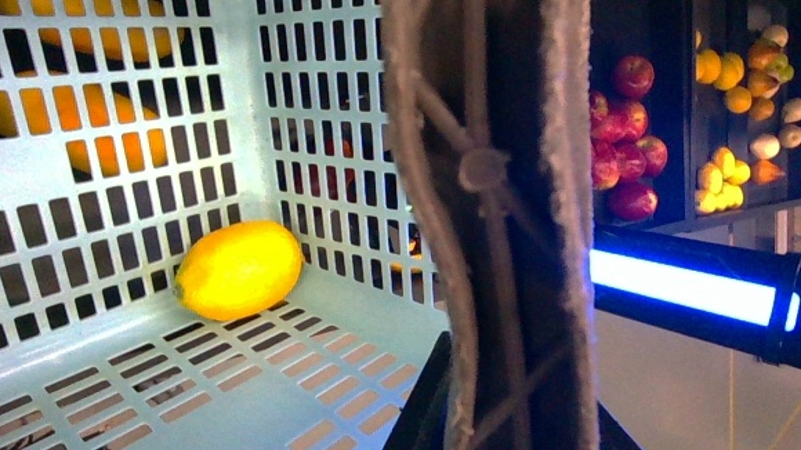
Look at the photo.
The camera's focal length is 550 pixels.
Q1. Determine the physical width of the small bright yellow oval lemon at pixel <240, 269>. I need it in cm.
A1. 7.6 cm

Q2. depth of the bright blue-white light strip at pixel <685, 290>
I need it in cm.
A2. 28.9 cm

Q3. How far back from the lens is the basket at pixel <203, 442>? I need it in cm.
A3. 24.8 cm

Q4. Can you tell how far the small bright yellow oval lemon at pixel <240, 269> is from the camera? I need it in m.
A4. 0.326 m

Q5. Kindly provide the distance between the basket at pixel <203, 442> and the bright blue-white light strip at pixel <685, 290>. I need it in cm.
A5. 24.9 cm

